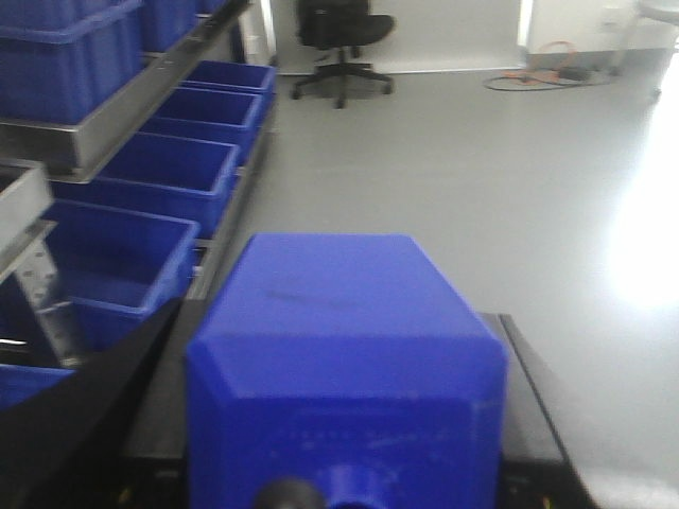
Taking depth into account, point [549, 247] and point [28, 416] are 194 cm apart.
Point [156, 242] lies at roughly 133 cm from the camera.
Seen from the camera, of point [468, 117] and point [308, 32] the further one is point [308, 32].
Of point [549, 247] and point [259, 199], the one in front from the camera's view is point [549, 247].
